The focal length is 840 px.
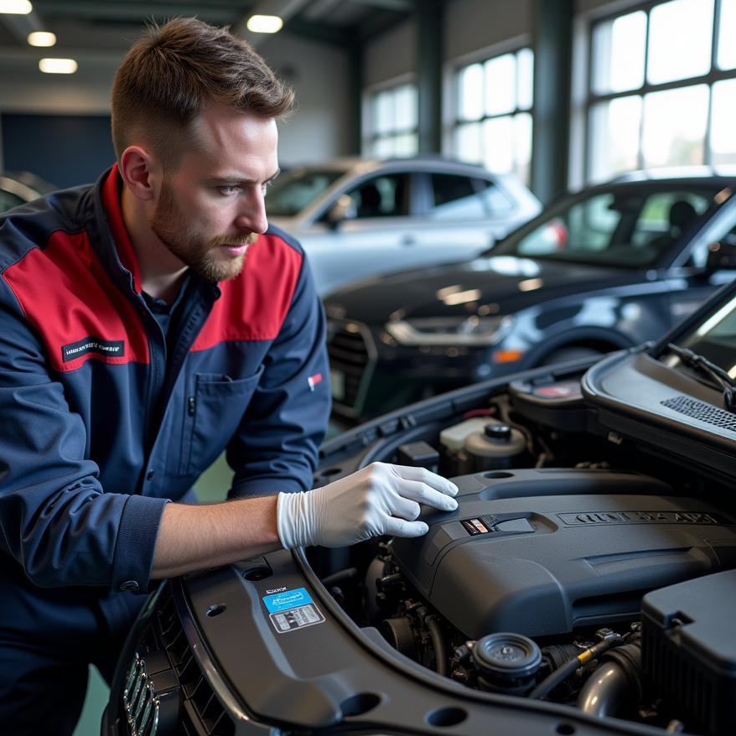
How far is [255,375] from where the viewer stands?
1.61 m

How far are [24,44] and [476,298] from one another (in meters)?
11.5

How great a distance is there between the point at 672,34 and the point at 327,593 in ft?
25.8

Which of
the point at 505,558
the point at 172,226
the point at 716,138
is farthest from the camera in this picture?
the point at 716,138

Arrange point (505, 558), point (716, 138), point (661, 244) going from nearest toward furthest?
1. point (505, 558)
2. point (661, 244)
3. point (716, 138)

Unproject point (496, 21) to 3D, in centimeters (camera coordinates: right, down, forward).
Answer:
(155, -417, 1015)

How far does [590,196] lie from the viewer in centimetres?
418

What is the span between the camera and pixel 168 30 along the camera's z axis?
1436 millimetres

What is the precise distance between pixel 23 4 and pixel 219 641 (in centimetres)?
878

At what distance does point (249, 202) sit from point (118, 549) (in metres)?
0.60

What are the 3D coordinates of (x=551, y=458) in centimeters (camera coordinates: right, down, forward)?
(37, 18, 170)

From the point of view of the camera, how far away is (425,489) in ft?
4.22

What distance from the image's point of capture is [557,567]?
1.15 meters

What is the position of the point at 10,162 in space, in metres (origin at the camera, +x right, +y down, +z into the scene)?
(-6.41, -3.69, 15.03)

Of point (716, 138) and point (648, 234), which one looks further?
point (716, 138)

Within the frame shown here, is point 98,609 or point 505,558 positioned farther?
point 98,609

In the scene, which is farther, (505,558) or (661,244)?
(661,244)

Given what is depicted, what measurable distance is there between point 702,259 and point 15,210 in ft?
9.25

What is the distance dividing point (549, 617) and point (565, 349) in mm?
2354

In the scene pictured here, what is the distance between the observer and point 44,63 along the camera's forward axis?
43.2 ft

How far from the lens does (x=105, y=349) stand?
1.40 meters

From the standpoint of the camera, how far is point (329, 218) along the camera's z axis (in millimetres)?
5725

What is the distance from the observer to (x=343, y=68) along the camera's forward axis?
50.5ft
